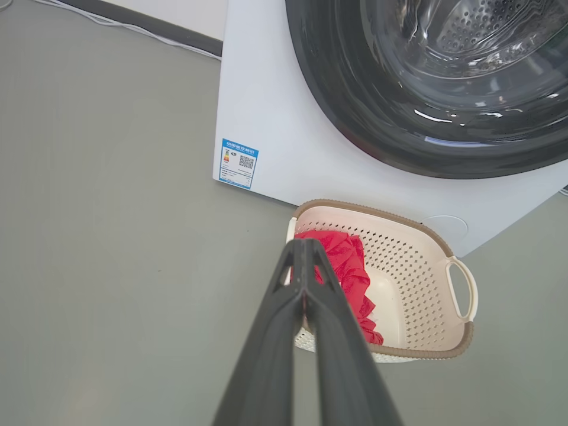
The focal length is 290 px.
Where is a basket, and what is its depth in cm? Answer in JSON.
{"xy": [410, 278], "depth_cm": 57.0}
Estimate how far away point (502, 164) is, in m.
0.437
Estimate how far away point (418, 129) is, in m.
0.423
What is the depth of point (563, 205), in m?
1.001
